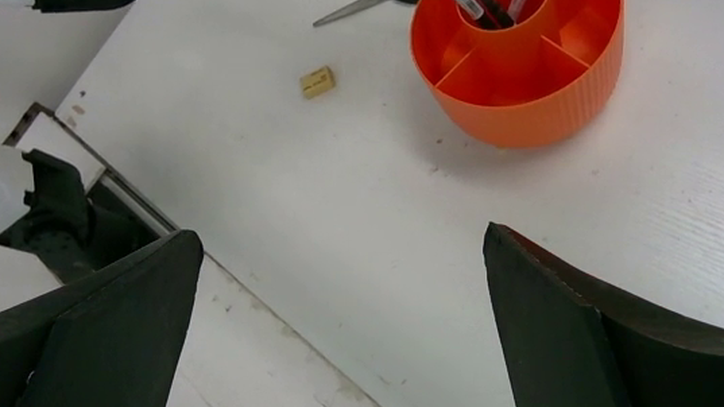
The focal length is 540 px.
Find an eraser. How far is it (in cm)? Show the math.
Pixel: (318, 84)
Endpoints: (301, 90), (334, 74)
Span in pixels = sqrt((334 - 301)^2 + (90 - 74)^2) = 37 px
True span ≈ 3.8 cm
Depth = focal length * true span / span in pixels = 540 * 3.8 / 37 = 55.5 cm
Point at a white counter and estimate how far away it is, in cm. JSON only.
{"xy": [332, 193], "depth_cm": 49.5}
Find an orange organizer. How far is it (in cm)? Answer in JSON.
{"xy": [526, 105], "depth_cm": 34.3}
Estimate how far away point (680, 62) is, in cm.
40.5
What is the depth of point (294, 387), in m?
0.439
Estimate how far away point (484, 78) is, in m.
0.403
